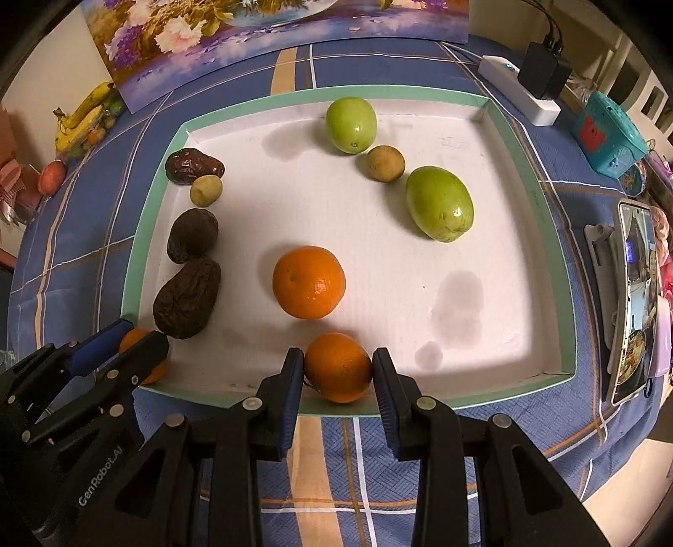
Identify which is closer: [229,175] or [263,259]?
[263,259]

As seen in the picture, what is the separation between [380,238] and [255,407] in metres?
0.122

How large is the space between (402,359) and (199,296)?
124mm

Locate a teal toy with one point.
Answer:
(610,135)

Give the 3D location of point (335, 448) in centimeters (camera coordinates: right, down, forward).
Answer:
(0.0, 9.2, 13.0)

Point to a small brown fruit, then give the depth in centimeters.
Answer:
[386,163], 15.0 centimeters

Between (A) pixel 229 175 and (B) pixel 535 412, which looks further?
(A) pixel 229 175

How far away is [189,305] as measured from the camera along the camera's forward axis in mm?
134

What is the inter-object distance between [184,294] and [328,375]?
9.6 cm

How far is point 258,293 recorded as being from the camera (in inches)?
6.19

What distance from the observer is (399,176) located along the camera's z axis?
158 millimetres

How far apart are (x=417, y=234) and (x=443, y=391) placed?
97 mm

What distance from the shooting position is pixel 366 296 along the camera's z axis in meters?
0.150

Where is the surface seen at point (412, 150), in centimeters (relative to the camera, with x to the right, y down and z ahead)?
(6.0, -10.8, 17.4)

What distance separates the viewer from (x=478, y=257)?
14.8 cm

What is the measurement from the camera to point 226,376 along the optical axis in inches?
5.78

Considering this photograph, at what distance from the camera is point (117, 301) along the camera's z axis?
0.569ft

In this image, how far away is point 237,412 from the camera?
0.229ft

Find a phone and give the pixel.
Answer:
[635, 295]

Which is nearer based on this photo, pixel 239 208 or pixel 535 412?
pixel 535 412
